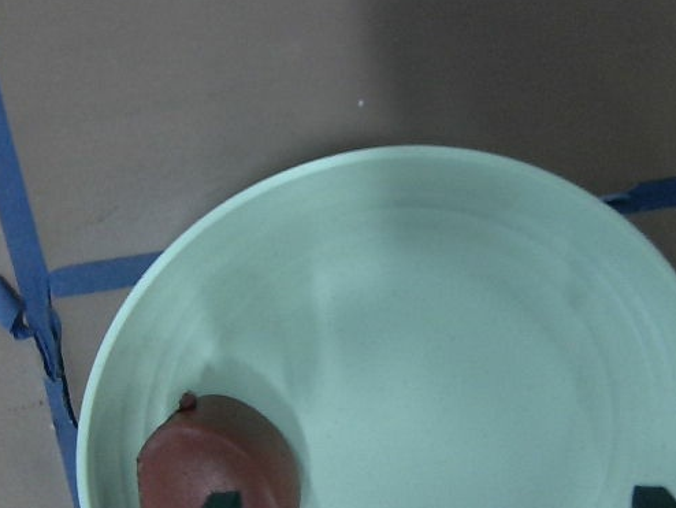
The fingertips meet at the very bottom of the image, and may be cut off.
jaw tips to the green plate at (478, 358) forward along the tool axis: 2.2 in
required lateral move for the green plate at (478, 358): right
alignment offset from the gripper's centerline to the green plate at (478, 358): right by 0.7 in; up by 1.0 in
